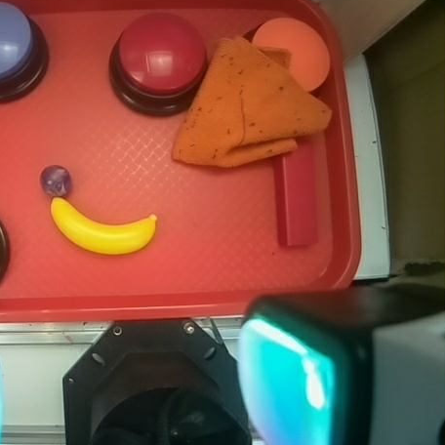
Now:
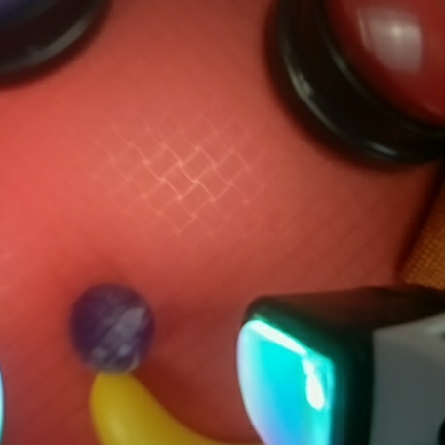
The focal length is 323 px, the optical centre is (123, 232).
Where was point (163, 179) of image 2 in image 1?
[73, 130]
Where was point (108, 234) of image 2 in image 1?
[53, 153]
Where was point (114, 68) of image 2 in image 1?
[51, 90]
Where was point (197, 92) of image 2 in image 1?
[84, 95]
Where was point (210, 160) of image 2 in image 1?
[90, 121]
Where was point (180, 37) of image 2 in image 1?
[75, 75]
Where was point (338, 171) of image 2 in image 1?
[142, 119]
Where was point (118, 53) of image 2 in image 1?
[52, 84]
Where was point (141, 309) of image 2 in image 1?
[63, 170]
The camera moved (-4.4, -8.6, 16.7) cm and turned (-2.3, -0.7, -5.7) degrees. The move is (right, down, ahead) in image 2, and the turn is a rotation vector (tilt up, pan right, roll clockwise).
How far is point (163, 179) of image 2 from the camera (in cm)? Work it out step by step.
In image 1: (73, 130)
Lens distortion: small
Corrected for the turn = (73, 130) rotated by (2.3, 0.7, 5.7) degrees = (88, 111)
Parallax in x = 88 − 163 = -75 px
Pixels from centre = 88 − 123 = -35 px
Depth = (focal length × move right − pixels from centre × move ahead) / parallax = (323 × (-4.4) − (-35) × 16.7) / (-75) = (-1421.2 − (-584.5)) / (-75) = -836.7 / (-75) = 11.2 cm
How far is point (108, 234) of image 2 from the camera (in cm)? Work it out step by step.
In image 1: (53, 153)
Lens distortion: small
Corrected for the turn = (53, 153) rotated by (2.3, 0.7, 5.7) degrees = (65, 133)
Parallax in y = 133 − 234 = -101 px
Pixels from centre = 133 − 232 = -99 px
Depth = (focal length × move down − pixels from centre × move ahead) / parallax = (323 × (-8.6) − (-99) × 16.7) / (-101) = (-2777.8 − (-1653.3)) / (-101) = -1124.5 / (-101) = 11.1 cm
